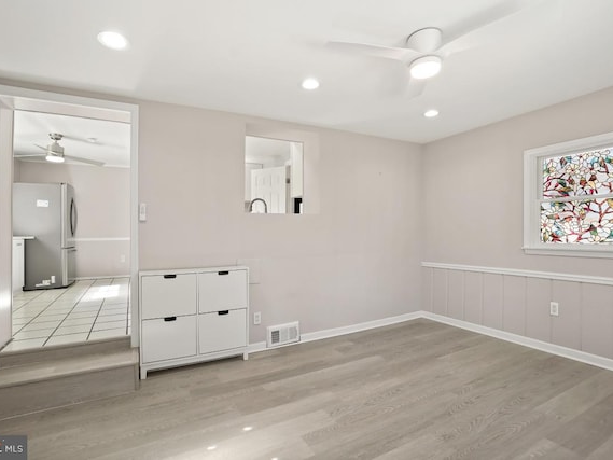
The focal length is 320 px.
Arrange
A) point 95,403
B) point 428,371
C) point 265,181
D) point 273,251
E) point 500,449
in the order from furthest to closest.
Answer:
point 265,181 → point 273,251 → point 428,371 → point 95,403 → point 500,449

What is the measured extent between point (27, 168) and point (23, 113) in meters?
3.02

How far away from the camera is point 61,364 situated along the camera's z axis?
242 cm

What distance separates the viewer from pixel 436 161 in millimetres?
4323

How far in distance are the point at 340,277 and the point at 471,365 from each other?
1544 mm

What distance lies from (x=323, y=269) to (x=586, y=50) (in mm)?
2795

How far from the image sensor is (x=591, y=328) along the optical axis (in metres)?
2.92

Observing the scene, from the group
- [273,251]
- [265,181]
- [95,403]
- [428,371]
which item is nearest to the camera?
[95,403]

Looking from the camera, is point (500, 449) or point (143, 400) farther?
point (143, 400)

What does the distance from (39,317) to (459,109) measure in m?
4.93

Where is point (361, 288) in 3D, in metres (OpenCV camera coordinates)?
(0.67, 0.72, 3.97)

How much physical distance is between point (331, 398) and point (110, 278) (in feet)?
18.8

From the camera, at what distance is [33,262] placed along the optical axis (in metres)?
5.09

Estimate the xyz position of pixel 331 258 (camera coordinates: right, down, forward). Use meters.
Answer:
(0.29, 0.33, 3.76)

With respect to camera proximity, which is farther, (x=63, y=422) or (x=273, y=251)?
(x=273, y=251)

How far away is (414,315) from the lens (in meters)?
4.40

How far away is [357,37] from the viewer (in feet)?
6.55

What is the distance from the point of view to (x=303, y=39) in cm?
200

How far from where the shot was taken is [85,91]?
261cm

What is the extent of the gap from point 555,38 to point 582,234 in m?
1.91

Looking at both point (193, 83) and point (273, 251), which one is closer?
point (193, 83)

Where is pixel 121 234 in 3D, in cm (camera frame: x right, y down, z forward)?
(-385, 9, 654)

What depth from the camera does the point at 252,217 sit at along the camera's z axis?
330 centimetres
